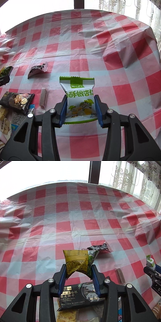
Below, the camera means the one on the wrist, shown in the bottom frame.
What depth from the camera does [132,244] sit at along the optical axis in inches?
10.10

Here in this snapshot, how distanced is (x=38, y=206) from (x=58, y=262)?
29.6cm

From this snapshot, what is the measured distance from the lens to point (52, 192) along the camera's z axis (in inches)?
12.45

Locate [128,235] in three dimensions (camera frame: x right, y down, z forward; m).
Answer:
(0.212, -0.028, 0.288)

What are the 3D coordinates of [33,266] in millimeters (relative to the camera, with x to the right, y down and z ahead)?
(-127, 67, 172)

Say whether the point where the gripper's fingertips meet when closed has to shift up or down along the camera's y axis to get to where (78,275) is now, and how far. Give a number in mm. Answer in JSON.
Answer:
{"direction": "down", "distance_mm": 38}

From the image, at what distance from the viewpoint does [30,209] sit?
0.295 meters

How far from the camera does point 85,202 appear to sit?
0.339 metres

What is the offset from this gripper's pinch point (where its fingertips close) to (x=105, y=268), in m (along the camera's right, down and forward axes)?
(0.070, 0.028, 0.060)

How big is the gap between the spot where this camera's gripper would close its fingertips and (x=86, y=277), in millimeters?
63

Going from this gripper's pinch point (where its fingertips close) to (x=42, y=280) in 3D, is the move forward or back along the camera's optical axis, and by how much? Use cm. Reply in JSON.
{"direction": "forward", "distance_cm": 2.4}

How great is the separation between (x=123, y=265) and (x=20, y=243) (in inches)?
14.12

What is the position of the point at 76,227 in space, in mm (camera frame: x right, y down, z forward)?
(-14, -51, 285)

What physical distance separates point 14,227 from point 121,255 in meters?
0.434

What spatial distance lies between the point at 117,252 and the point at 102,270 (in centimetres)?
8.9

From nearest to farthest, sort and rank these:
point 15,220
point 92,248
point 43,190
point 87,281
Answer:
point 87,281, point 92,248, point 15,220, point 43,190

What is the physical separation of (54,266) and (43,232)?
0.478 feet

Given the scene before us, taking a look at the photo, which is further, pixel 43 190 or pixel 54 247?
pixel 43 190

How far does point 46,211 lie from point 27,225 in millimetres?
103

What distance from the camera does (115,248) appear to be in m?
0.237

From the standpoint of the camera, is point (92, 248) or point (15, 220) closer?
point (92, 248)

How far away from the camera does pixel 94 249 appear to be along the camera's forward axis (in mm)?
199

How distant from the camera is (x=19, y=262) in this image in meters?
0.172

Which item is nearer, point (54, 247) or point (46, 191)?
point (54, 247)

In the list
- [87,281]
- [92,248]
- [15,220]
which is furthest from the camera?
[15,220]

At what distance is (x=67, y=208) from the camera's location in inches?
12.67

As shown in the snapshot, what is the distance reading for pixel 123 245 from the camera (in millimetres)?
250
